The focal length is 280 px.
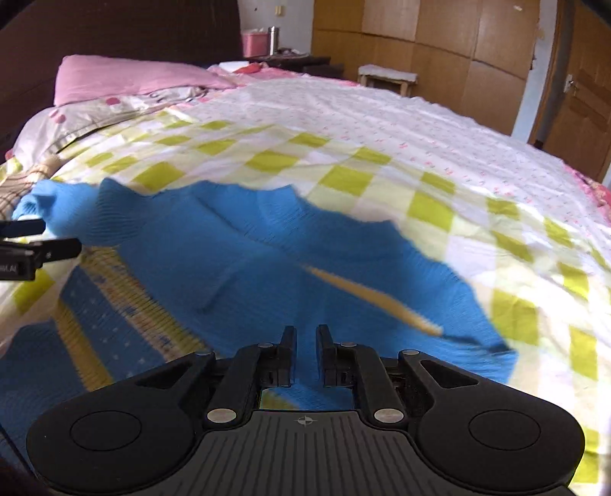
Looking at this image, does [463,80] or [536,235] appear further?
[463,80]

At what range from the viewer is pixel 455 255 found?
0.862 feet

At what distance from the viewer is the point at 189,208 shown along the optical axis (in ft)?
0.859

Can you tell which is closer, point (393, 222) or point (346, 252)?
point (346, 252)

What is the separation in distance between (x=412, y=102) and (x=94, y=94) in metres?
1.043

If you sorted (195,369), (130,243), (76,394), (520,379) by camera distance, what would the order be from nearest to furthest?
(195,369), (76,394), (520,379), (130,243)

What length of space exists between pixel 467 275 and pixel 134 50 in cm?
126.3

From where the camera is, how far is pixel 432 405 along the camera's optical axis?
58 millimetres

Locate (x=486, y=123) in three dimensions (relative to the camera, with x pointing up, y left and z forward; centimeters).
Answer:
(99.8, -127.2, 154.0)

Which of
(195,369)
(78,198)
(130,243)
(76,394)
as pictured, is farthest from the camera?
(78,198)

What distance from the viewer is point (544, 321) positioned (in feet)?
0.650

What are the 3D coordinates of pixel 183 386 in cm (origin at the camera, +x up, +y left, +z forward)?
(-3.2, 3.2, 6.6)

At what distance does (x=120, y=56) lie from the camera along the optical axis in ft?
2.226

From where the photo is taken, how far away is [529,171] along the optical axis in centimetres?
49.3

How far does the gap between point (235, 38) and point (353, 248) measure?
150.0 centimetres

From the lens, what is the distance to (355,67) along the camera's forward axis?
1779mm

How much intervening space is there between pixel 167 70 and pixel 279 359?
3.382ft

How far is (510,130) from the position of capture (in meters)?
1.477

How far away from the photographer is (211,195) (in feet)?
0.934

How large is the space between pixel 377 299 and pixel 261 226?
0.408 ft

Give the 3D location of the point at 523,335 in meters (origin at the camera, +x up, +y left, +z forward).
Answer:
(-0.062, -0.189, 0.189)

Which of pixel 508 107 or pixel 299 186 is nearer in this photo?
pixel 299 186

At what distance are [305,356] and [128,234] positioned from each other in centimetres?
21.0
